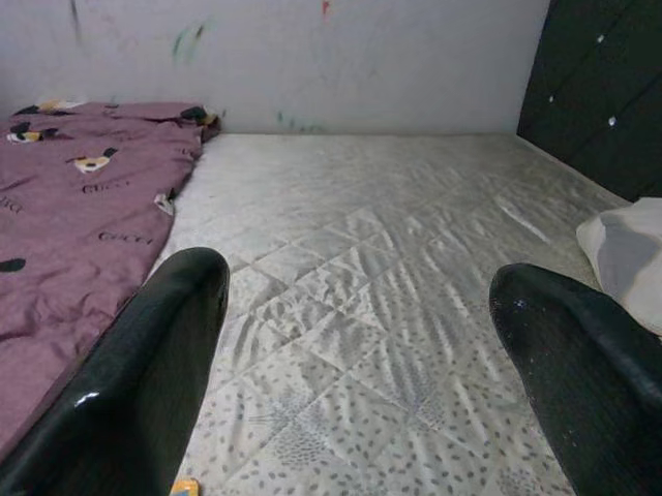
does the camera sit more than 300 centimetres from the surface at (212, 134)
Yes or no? no
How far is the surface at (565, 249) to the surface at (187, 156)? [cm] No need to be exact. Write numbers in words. ninety-one centimetres
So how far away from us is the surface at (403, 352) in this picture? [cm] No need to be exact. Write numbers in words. fifty-seven centimetres
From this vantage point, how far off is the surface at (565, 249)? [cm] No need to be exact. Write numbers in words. eighty-three centimetres
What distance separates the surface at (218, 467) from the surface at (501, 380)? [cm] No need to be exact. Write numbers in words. thirty-five centimetres
